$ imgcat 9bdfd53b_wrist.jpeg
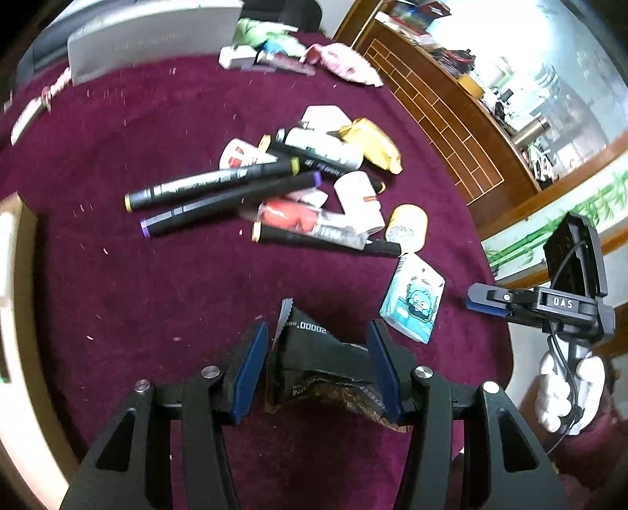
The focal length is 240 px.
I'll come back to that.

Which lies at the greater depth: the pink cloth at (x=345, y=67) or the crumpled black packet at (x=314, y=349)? pink cloth
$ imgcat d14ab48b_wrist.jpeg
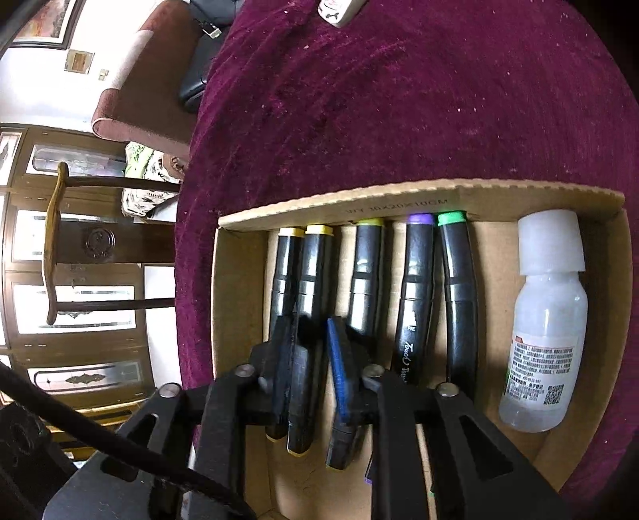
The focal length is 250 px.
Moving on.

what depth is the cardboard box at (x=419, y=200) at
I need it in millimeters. 80
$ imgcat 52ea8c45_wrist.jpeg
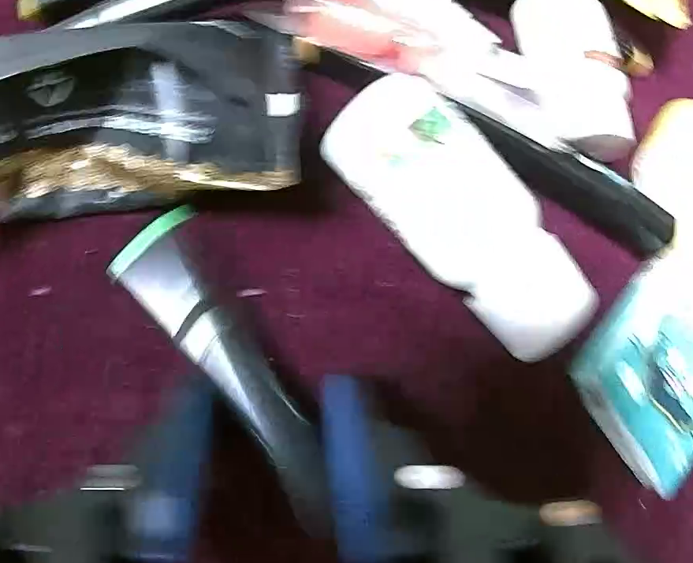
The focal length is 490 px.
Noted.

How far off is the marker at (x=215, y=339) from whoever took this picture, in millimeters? 115
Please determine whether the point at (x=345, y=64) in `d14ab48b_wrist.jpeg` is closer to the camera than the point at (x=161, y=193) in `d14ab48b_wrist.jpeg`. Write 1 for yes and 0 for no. 1
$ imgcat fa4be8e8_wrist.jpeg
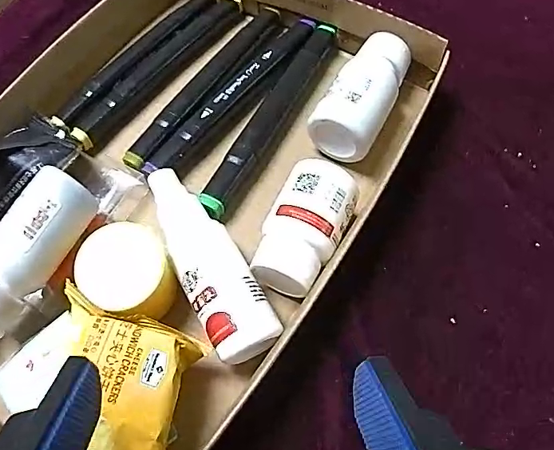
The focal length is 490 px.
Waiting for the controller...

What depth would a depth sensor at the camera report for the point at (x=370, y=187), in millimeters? 251
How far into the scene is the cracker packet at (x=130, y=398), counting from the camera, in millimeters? 170
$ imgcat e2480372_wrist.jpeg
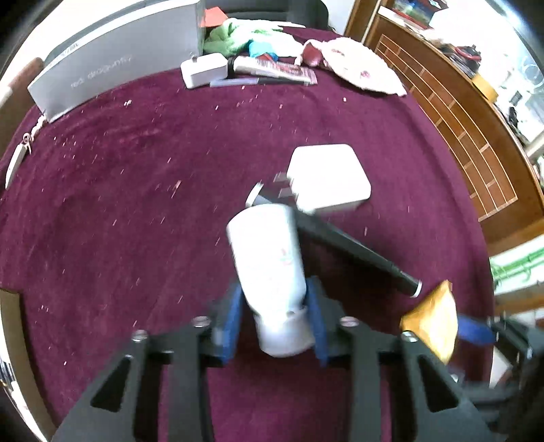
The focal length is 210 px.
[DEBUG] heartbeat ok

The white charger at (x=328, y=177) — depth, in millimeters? 132
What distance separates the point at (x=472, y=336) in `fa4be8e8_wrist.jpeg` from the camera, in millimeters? 219
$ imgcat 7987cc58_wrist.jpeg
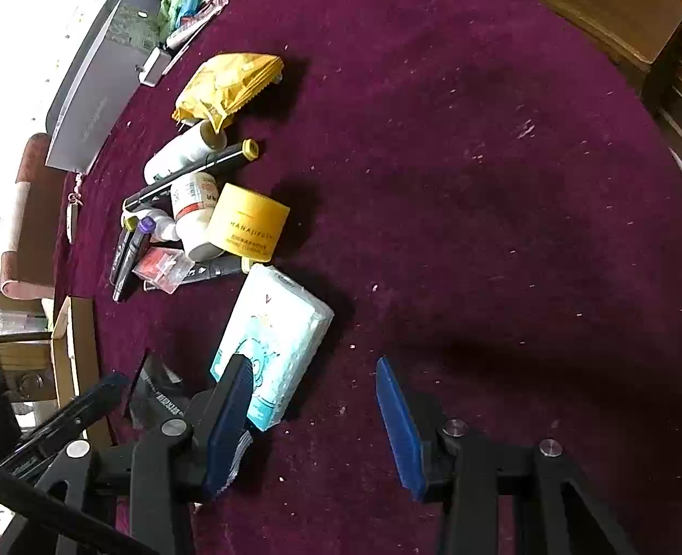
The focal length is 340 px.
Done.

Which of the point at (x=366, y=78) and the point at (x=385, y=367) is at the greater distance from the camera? point at (x=366, y=78)
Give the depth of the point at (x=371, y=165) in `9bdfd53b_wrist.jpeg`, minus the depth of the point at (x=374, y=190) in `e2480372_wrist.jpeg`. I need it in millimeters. 119
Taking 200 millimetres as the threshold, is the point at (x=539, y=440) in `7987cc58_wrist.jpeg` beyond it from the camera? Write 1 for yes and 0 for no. 0
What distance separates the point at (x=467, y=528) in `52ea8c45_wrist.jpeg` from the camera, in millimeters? 68
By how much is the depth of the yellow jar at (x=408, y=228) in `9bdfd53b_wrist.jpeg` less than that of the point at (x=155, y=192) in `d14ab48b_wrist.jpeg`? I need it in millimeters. 1365
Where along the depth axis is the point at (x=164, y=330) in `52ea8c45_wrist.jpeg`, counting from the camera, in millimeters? 125
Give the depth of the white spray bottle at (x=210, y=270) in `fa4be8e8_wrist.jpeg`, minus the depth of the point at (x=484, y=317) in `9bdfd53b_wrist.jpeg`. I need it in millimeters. -75
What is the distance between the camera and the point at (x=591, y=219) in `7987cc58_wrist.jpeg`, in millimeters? 101
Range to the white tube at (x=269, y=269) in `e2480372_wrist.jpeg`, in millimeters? 96
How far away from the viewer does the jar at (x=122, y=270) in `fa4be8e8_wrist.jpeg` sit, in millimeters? 196
